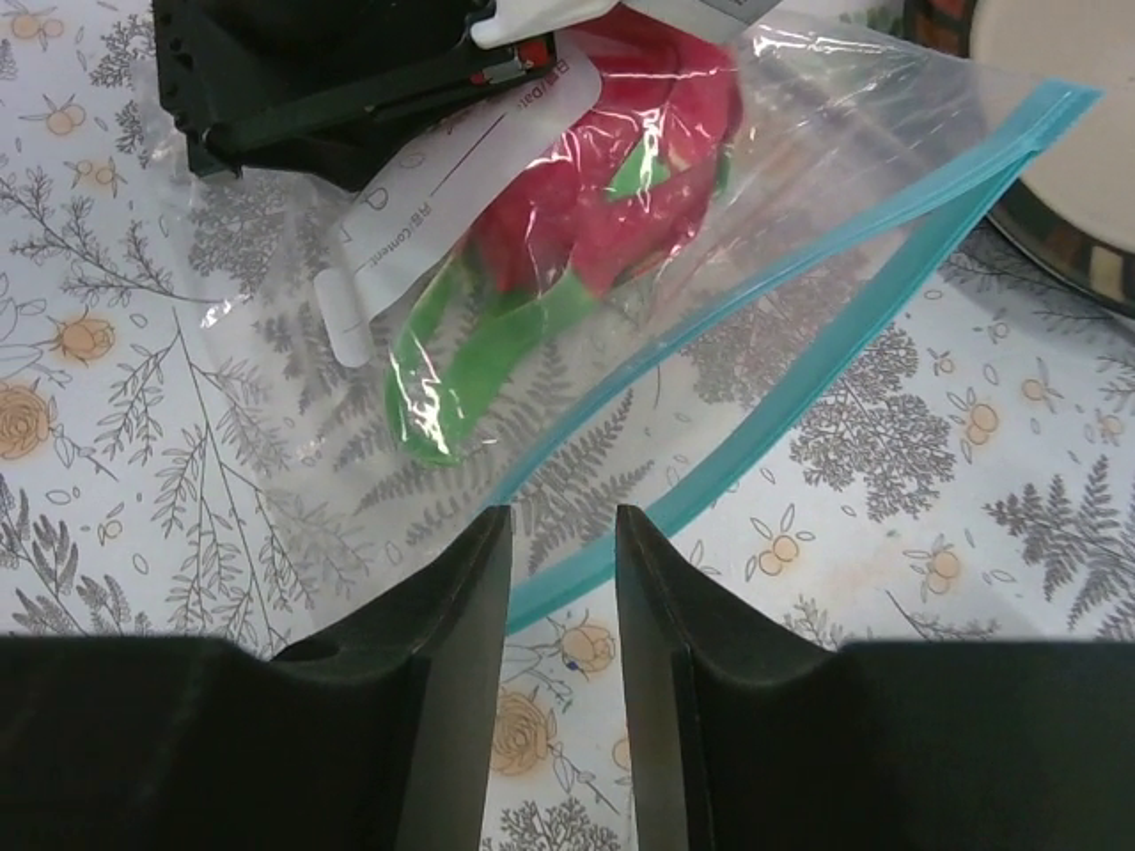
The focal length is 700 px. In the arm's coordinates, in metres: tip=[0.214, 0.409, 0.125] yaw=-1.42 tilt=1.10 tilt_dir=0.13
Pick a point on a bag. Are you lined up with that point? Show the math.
Bag: at (557, 291)
Spot straight below the gripper: (555, 551)
Offset right in the image: about 0.000 m
Offset up in the image: about 0.078 m
Image right, in the arm's axes = (cos(yaw), sin(yaw)) = (cos(-1.42), sin(-1.42)) = (0.150, -0.989)
Image up, in the arm's axes = (-sin(yaw), cos(yaw)) = (0.989, 0.150)
Move = offset right * image right + offset up * image up = 0.000 * (0.150, -0.989) + 0.078 * (0.989, 0.150) = (0.077, 0.012) m
Goal = tip + move = (0.214, 0.409) + (0.077, 0.012) = (0.291, 0.421) m
Distance to move = sqrt(0.077^2 + 0.012^2) = 0.078 m
Lined up (within 0.02 m)? 0.078 >= 0.02, so no
